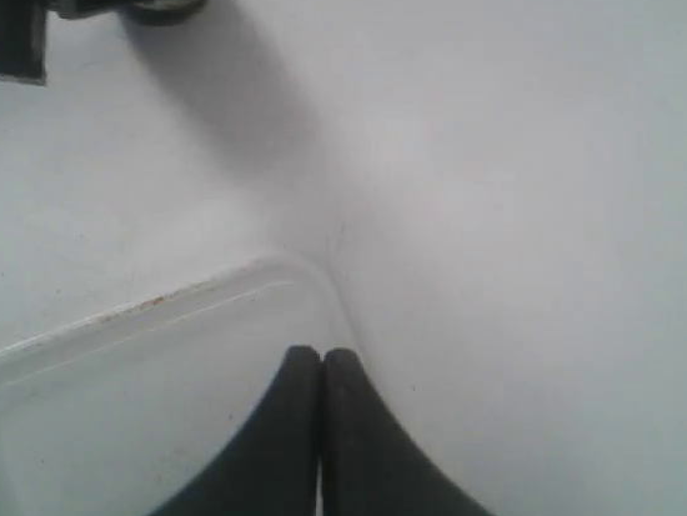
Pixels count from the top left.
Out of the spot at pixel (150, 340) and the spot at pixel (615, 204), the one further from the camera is the spot at pixel (615, 204).
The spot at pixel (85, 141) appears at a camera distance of 317 mm.
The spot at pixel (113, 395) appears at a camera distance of 307 mm.
